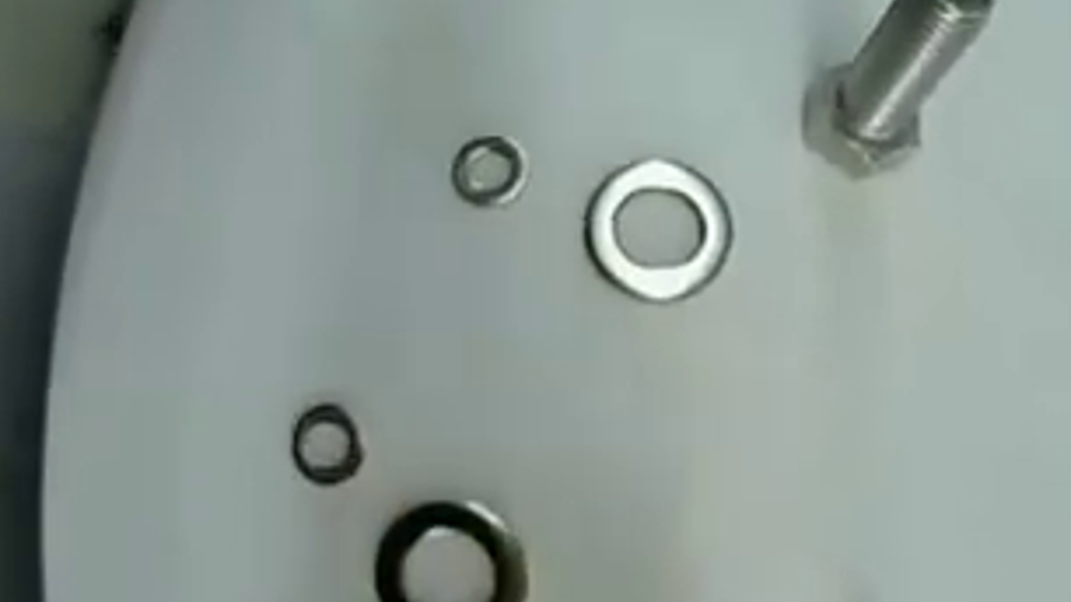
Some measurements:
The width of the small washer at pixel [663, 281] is 36 millimetres.
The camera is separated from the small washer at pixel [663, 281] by 177 millimetres.
